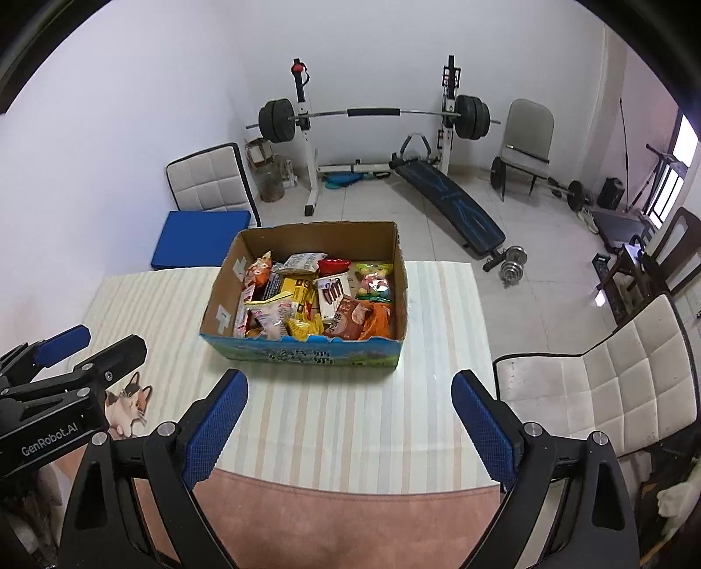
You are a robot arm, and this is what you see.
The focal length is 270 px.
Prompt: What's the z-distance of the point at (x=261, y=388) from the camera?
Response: 43.6 centimetres

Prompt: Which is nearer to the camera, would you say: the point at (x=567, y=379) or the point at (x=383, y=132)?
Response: The point at (x=567, y=379)

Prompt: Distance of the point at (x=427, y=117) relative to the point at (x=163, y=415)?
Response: 211.1 centimetres

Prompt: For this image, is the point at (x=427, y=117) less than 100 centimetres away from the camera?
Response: No

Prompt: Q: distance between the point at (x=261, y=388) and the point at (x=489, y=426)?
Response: 43.0 centimetres

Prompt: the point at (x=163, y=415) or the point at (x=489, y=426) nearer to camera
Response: The point at (x=489, y=426)

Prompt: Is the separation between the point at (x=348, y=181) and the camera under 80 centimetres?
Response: No

